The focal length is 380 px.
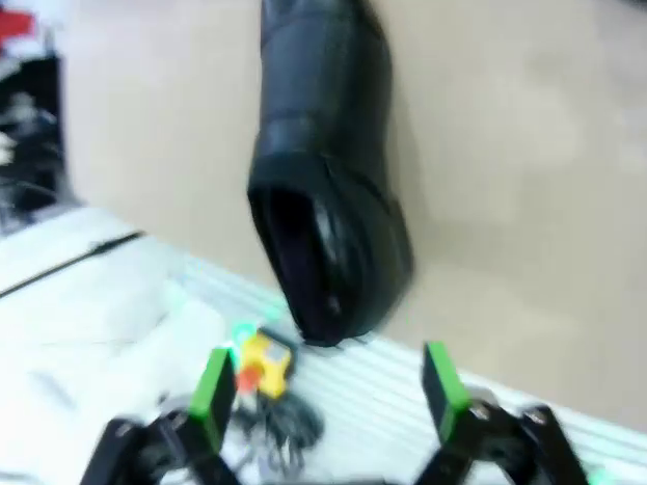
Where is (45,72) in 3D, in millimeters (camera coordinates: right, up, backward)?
(-1165, 722, -1152)

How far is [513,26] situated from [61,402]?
26.43 inches

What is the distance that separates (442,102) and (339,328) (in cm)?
14.9

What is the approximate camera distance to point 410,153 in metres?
0.24

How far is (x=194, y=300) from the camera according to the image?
0.67m

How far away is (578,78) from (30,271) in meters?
1.56

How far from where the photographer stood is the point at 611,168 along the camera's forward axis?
0.568 feet

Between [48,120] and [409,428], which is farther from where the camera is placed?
[48,120]

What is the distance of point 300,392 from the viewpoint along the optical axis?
62.2 centimetres

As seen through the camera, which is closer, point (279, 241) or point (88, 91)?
point (279, 241)

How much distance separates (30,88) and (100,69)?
1.22m

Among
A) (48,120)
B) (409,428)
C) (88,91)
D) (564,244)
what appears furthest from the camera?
(48,120)

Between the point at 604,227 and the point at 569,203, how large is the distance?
1.15 inches

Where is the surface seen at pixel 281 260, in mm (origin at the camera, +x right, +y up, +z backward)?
(-22, -9, -196)

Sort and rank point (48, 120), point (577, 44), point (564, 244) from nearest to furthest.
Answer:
point (577, 44) < point (564, 244) < point (48, 120)

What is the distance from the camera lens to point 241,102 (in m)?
0.29

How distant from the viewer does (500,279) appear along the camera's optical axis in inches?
9.35

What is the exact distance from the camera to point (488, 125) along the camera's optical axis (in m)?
0.21

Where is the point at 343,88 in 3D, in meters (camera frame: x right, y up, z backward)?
(0.010, 0.079, -0.183)

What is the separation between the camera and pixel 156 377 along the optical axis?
0.53 meters

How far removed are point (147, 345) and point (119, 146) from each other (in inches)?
12.61

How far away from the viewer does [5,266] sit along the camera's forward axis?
1093 mm

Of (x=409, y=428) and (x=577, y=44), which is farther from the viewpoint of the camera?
(x=409, y=428)
